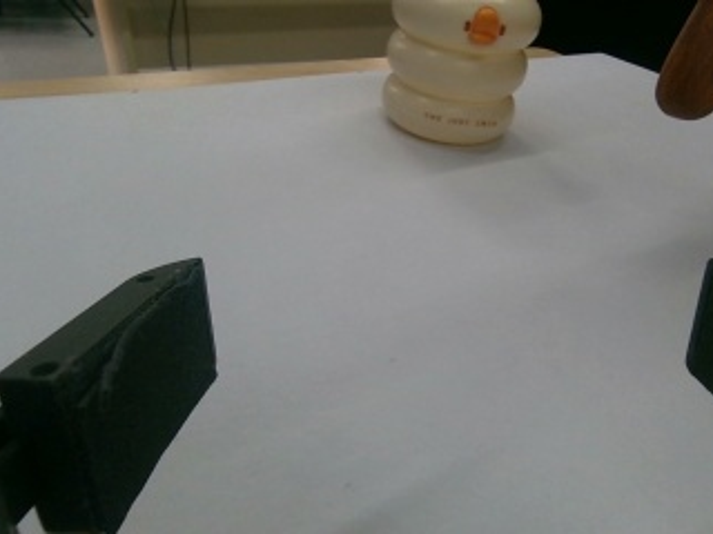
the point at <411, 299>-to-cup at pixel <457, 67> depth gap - 9.7 centimeters.
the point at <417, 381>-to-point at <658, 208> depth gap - 12.4 centimeters.
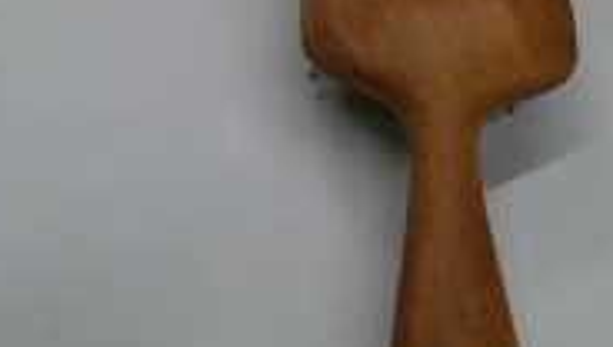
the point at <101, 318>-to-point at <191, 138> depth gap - 4.2 centimeters.
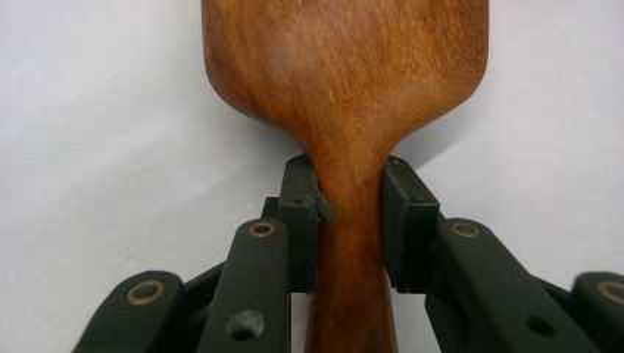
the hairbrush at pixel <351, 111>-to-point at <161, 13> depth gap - 5.7 centimeters.
